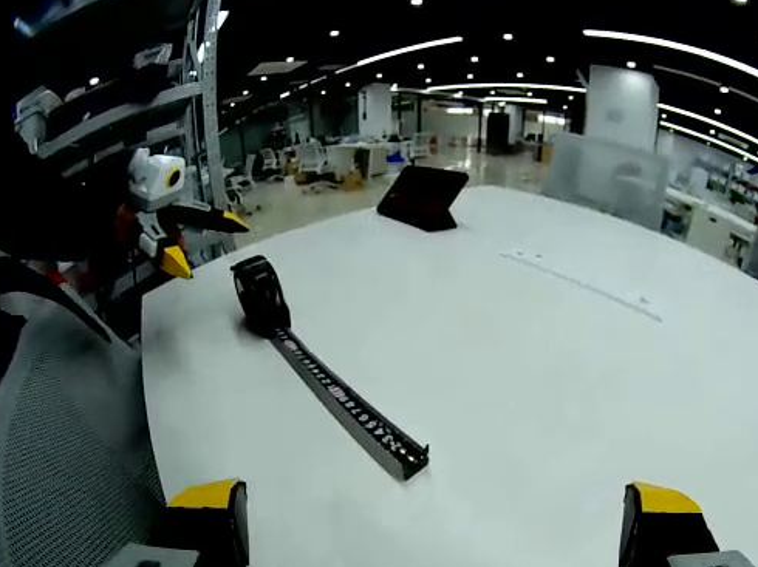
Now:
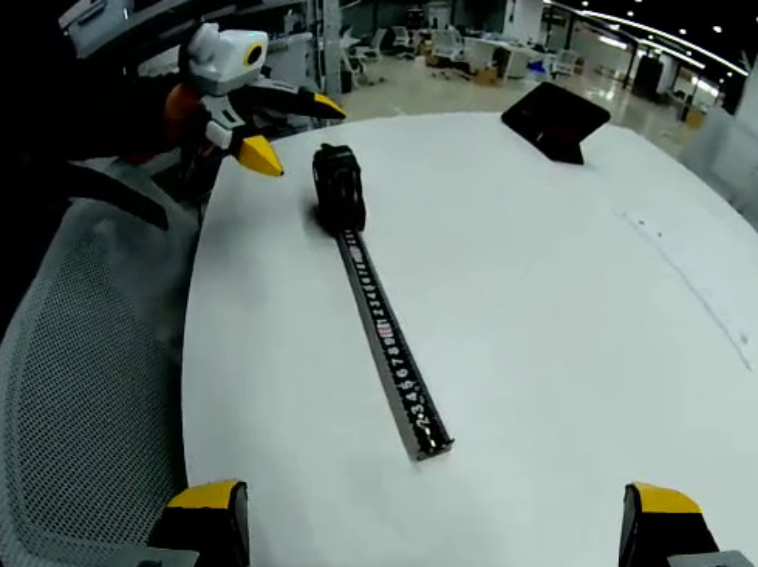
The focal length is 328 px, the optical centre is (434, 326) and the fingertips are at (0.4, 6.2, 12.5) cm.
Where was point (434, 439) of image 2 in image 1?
[412, 455]
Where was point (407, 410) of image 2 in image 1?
[379, 441]
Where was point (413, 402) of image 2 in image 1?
[382, 435]
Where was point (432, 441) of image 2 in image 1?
[410, 457]
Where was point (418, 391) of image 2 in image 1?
[383, 426]
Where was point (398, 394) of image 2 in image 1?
[366, 433]
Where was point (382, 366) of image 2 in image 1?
[344, 417]
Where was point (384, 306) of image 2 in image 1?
[329, 376]
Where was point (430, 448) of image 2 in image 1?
[412, 464]
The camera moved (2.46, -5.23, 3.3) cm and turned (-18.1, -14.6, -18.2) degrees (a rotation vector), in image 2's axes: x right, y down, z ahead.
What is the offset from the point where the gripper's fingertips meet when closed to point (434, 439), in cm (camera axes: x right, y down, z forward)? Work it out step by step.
Match in image 1: (412, 455)
Lens distortion: small
Corrected for the turn = (412, 455) rotated by (18.1, 14.6, 18.2) degrees = (473, 347)
Disparity in y = 347 - 439 = -92 px
Pixels from centre = 347 - 326 = 21 px
Depth = (focal length * move down - pixels from centre * move ahead) / disparity = (328 * (-5.23) - 21 * 3.3) / (-92) = (-1715.44 - 69.3) / (-92) = -1784.74 / (-92) = 19.4 cm
Right of the camera ~ 0.0 cm
Down from the camera ~ 7.0 cm
From the fingertips = (right, down, depth) - fingertips = (0.0, 7.0, 19.4) - (0.4, 6.2, 12.5) = (-0.4, 0.8, 6.9) cm
Is that point where the fingertips would close? no
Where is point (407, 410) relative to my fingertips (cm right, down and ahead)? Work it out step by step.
Match in image 1: (379, 441)
Lens distortion: small
Corrected for the turn = (379, 441) rotated by (18.1, 14.6, 18.2) degrees = (448, 325)
Disparity in y = 325 - 410 = -85 px
Pixels from centre = 325 - 326 = -1 px
Depth = (focal length * move down - pixels from centre * move ahead) / disparity = (328 * (-5.23) - (-1) * 3.3) / (-85) = (-1715.44 - (-3.3)) / (-85) = -1712.14 / (-85) = 20.1 cm
Right of the camera = (x - centre x) * depth / focal length = (407 - 434) * 20.1 / 328 = -1.7 cm
Down from the camera = (y - centre y) * depth / focal length = (410 - 326) * 20.1 / 328 = 5.1 cm
From the fingertips = (right, down, depth) - fingertips = (-1.7, 5.1, 20.1) - (0.4, 6.2, 12.5) = (-2.1, -1.1, 7.6) cm
Is that point where the fingertips would close? no
